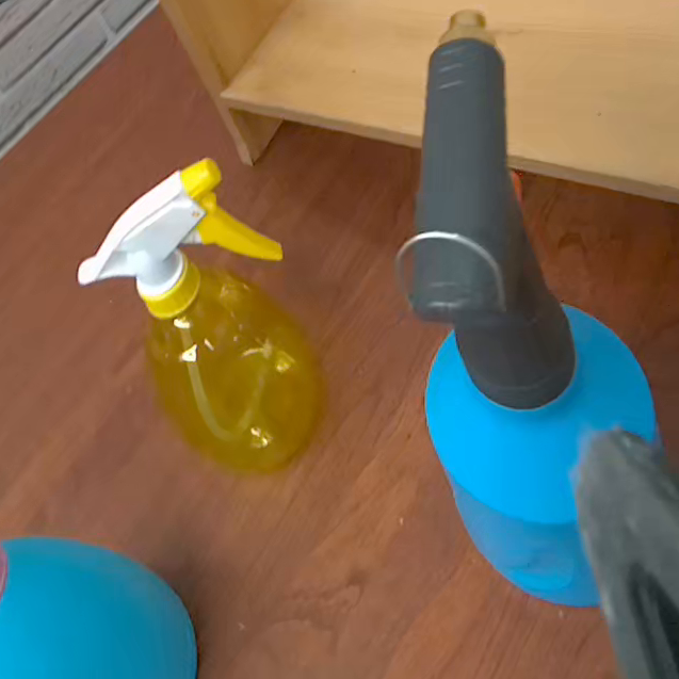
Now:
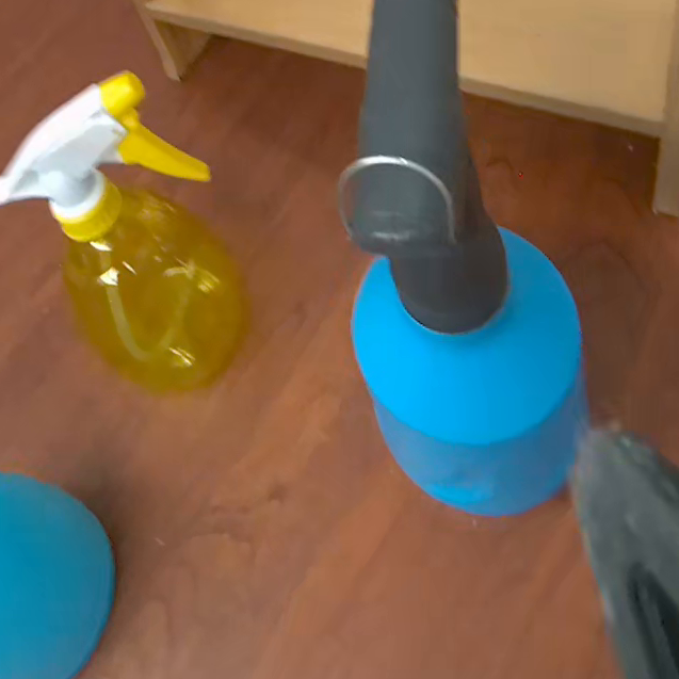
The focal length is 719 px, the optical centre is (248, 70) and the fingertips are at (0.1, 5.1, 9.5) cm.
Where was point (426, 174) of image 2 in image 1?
[475, 248]
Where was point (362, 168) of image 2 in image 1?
[417, 243]
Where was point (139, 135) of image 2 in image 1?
[216, 217]
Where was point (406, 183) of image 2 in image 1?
[458, 257]
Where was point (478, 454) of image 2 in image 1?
[554, 535]
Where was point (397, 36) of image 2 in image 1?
[447, 122]
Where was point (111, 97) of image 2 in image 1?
[190, 181]
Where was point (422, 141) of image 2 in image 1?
[474, 218]
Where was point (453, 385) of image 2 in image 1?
[526, 462]
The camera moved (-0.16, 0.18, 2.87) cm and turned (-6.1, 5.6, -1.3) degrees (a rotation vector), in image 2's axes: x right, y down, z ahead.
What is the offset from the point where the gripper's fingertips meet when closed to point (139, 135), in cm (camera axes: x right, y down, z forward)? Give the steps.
Match in image 1: (216, 217)
Lens distortion: small
Corrected for the turn = (216, 217) rotated by (6.1, -5.6, 1.3) degrees = (144, 138)
Shift in x = 144 - 139 = 5 px, too small to triangulate
Estimated depth ~ 32.6 cm
Right of the camera ~ -5.0 cm
Down from the camera ~ 2.8 cm
Offset = (right, down, depth) - fingertips = (-5.0, 2.8, 32.6) - (0.1, 5.1, 9.5) = (-5.1, -2.3, 23.1) cm
If I closed now, would that point be between the fingertips? no
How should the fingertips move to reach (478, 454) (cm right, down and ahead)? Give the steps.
Match in image 1: (554, 535)
Lens distortion: small, but non-square pixels can throw off triangulation
Estimated depth ~ 28.4 cm
Right of the camera ~ 9.1 cm
Down from the camera ~ 14.2 cm
Offset = (right, down, depth) - fingertips = (9.1, 14.2, 28.4) - (0.1, 5.1, 9.5) = (9.0, 9.1, 18.9) cm
If I closed now, would that point be between the fingertips? no
